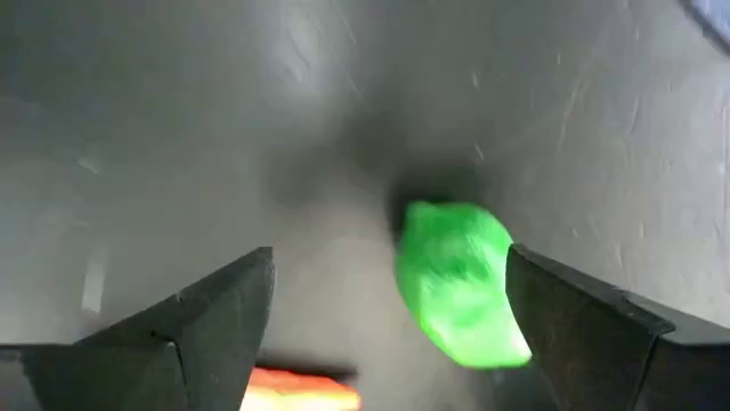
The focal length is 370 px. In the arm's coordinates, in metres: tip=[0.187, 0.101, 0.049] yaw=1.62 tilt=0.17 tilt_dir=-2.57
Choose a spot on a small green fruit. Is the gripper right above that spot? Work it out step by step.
Small green fruit: pixel (459, 299)
Where the gripper would land: (397, 216)
Offset right in the picture: about 0.022 m
Offset up in the picture: about -0.020 m
Picture right, in the arm's axes = (cos(yaw), sin(yaw)) = (cos(1.62), sin(1.62)) = (-0.049, 0.999)
Picture up, in the arm's axes = (-sin(yaw), cos(yaw)) = (-0.999, -0.049)
Move = offset right * picture right + offset up * picture up = 0.022 * (-0.049, 0.999) + (-0.020) * (-0.999, -0.049) = (0.019, 0.023) m
Goal = tip + move = (0.187, 0.101) + (0.019, 0.023) = (0.206, 0.124) m
Distance to move = sqrt(0.019^2 + 0.023^2) = 0.030 m
Lined up (within 0.02 m)? 0.030 >= 0.02, so no
